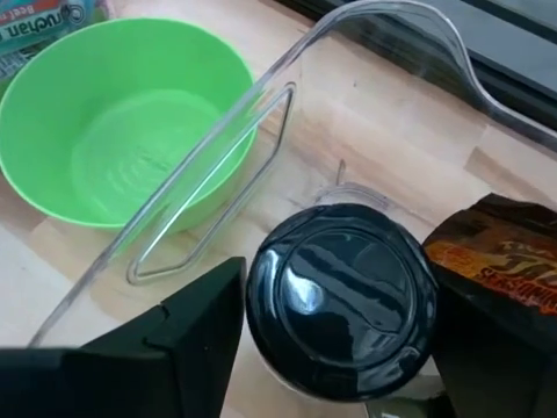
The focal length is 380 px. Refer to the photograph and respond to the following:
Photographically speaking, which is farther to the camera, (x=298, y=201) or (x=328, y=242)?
(x=298, y=201)

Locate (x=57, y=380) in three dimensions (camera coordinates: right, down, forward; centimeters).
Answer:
(-2.0, 1.6, 3.5)

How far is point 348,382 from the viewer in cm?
7.6

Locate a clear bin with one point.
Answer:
(391, 34)

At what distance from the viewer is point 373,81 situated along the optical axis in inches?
9.76

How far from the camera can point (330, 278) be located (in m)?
0.084

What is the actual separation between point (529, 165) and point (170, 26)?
22.4 centimetres

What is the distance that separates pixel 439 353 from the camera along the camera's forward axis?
87mm

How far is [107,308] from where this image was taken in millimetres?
189

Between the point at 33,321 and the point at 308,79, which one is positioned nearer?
the point at 33,321

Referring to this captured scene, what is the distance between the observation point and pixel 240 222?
207 mm

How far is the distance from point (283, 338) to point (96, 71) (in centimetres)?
19.6

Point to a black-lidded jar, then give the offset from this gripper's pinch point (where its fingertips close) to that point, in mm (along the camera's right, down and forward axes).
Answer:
[340, 295], offset (-2, 0, -26)

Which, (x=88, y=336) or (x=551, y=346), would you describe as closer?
(x=551, y=346)

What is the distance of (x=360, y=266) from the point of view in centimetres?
8.4

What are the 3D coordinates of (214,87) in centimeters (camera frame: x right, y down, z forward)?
(-3.7, -7.0, 22.0)

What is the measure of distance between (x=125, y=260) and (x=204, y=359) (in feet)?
0.465

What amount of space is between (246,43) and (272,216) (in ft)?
0.425

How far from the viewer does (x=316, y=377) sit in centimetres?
7.7

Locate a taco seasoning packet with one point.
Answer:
(529,267)
